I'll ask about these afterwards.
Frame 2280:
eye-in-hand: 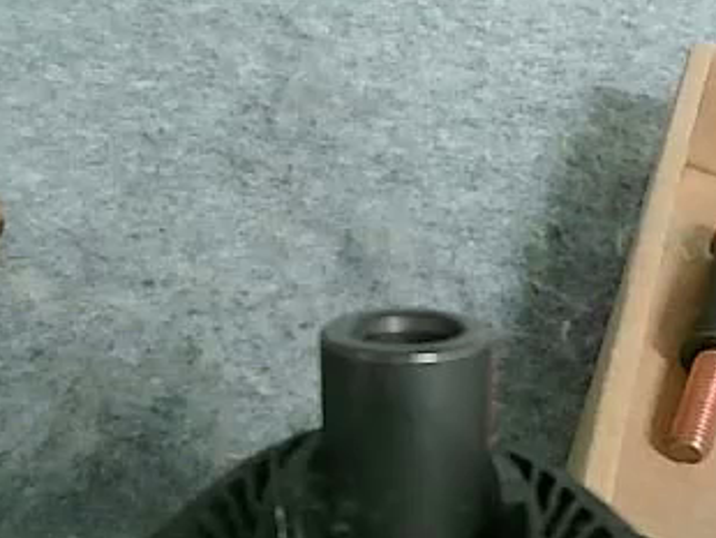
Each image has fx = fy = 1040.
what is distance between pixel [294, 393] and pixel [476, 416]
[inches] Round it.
5 inches
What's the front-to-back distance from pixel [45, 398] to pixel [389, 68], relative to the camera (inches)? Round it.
3 inches
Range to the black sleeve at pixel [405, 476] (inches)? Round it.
4 inches
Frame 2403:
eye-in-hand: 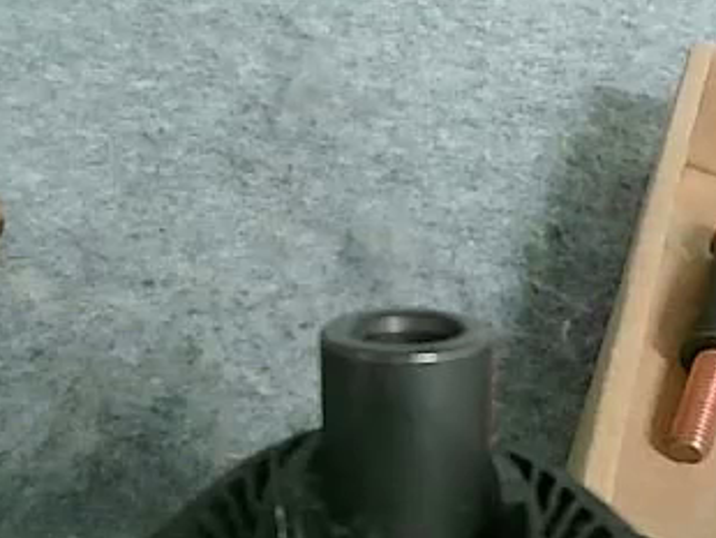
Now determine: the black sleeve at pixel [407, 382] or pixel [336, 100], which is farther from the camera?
pixel [336, 100]
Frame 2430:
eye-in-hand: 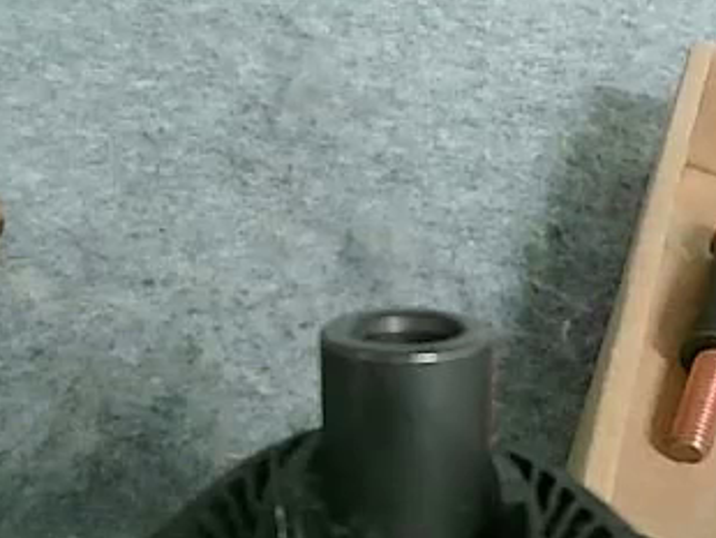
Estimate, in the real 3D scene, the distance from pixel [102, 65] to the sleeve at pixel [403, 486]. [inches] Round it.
8 inches
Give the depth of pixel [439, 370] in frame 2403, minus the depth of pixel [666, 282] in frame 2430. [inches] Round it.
-6 inches
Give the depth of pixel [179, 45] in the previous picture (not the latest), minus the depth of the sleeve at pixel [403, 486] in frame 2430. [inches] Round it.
8 inches
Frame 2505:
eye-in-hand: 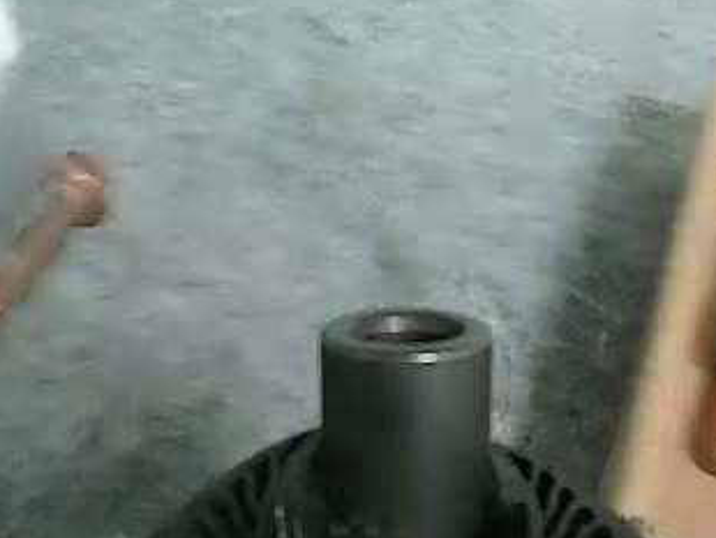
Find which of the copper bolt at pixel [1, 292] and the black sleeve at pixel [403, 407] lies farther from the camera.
the copper bolt
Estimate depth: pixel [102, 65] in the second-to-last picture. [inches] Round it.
12 inches
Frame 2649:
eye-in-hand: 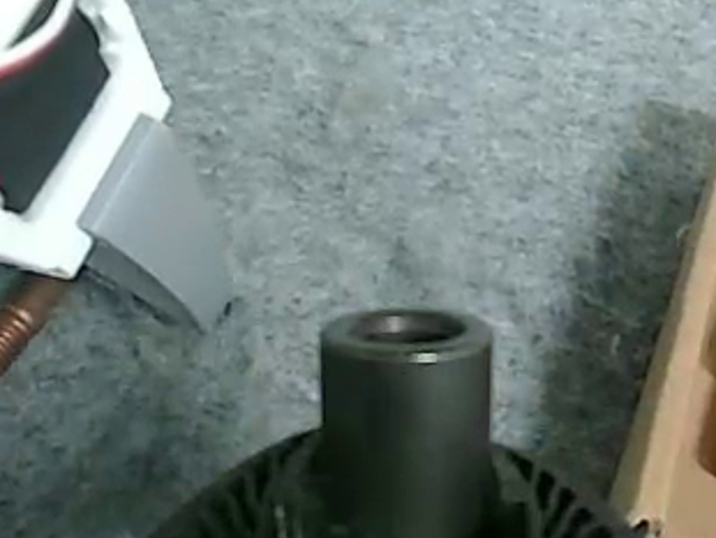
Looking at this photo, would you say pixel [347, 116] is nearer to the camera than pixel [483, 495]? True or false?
false
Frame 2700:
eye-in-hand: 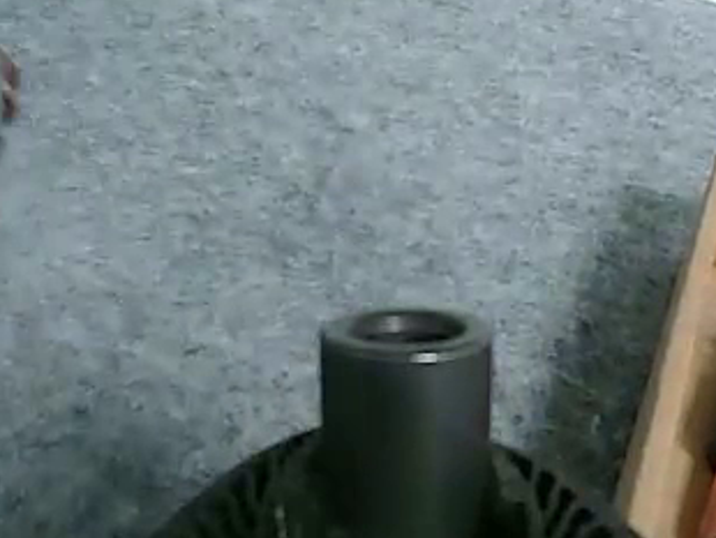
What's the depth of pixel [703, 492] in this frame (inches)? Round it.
9 inches
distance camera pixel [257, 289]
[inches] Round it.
11 inches
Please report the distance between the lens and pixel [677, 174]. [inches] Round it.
13 inches
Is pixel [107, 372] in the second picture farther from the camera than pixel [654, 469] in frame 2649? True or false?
true
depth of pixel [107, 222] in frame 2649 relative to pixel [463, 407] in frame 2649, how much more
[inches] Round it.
3 inches
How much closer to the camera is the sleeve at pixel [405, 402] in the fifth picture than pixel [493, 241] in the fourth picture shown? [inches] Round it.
6 inches
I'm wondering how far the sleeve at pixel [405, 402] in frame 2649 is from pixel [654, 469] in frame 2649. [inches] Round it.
3 inches
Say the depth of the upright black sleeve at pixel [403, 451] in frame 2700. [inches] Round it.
4 inches
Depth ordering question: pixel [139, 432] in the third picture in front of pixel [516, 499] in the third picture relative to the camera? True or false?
false
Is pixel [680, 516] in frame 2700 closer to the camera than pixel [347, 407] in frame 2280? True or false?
false
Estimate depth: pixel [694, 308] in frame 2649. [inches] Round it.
8 inches
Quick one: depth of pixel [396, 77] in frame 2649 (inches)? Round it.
12 inches
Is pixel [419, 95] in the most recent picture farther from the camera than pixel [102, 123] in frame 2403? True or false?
true
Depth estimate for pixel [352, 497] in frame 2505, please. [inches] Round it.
4 inches
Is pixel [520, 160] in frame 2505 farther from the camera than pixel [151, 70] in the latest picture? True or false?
false
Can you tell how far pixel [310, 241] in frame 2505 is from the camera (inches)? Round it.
10 inches
